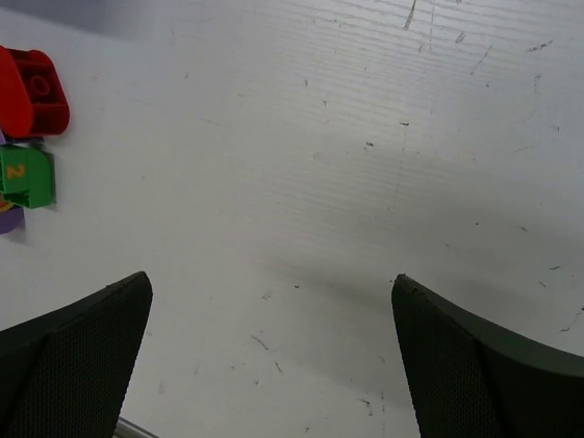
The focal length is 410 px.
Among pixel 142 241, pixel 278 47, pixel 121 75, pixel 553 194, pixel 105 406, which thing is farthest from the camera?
pixel 142 241

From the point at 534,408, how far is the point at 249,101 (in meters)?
0.23

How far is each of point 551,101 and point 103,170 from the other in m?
0.29

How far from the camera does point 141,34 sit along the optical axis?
0.27 m

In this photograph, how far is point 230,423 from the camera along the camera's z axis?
327 millimetres

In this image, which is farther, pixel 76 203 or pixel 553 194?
pixel 76 203

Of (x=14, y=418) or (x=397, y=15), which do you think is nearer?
(x=14, y=418)

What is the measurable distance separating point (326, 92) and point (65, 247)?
0.26 meters

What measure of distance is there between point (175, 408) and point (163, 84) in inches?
10.44

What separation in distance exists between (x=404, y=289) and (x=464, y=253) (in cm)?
11.7

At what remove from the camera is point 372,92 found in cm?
23.0

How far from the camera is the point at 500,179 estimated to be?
21.7 centimetres

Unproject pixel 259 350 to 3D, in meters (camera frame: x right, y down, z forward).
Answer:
(-0.024, 0.098, 0.299)

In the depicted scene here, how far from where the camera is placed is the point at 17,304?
0.39 m

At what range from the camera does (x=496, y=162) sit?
21.6cm

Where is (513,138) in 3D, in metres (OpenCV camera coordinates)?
(0.114, -0.041, 0.211)

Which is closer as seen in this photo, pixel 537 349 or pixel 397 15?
pixel 537 349

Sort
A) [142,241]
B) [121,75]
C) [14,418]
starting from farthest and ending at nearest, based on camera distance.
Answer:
[142,241] → [121,75] → [14,418]

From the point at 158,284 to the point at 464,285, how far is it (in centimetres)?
22.2

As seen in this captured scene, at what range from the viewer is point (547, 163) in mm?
208

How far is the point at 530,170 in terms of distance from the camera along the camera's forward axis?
0.693 feet

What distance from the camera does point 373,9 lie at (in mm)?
220

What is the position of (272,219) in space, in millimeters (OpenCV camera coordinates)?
(-13, 0, 270)
